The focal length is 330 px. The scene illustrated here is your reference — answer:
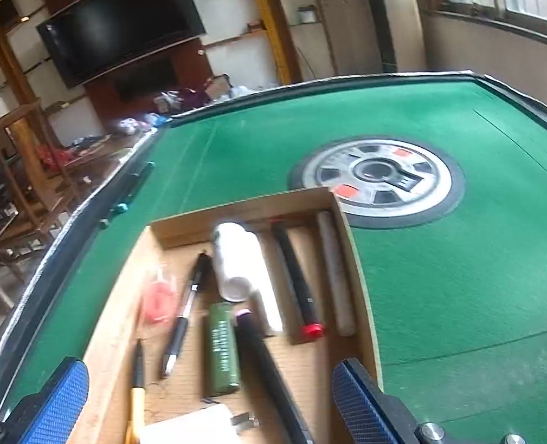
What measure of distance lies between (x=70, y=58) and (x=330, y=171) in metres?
2.657

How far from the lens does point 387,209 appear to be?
344mm

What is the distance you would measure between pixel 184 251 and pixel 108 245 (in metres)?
0.136

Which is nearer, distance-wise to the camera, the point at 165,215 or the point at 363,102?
the point at 165,215

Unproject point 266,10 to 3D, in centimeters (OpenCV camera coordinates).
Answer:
(3.0, -153.0, 206.0)

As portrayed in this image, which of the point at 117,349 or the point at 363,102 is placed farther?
the point at 363,102

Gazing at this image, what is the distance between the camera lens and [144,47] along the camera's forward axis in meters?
2.132

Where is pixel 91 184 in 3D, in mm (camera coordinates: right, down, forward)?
(-949, -226, 1573)

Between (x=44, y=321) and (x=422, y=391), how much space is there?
382 mm

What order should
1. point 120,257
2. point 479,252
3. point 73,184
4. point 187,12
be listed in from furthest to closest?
point 187,12
point 73,184
point 120,257
point 479,252

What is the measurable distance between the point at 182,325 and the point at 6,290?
206.2 centimetres

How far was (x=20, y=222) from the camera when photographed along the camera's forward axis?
1.289 m

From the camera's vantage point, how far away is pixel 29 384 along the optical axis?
9.13 inches

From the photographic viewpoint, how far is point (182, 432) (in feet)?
0.537

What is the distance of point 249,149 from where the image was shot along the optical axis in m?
0.549

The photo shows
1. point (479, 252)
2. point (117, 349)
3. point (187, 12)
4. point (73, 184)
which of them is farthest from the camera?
point (187, 12)

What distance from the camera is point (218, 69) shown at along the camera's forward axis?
2.402 m

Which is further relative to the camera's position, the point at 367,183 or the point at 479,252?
the point at 367,183

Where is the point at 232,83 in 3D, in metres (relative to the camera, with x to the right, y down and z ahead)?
(-0.278, -1.107, 2.471)

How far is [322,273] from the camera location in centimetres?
28.3

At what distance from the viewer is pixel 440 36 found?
1.745m

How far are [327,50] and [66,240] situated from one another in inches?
90.86

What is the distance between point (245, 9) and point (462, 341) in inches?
99.84
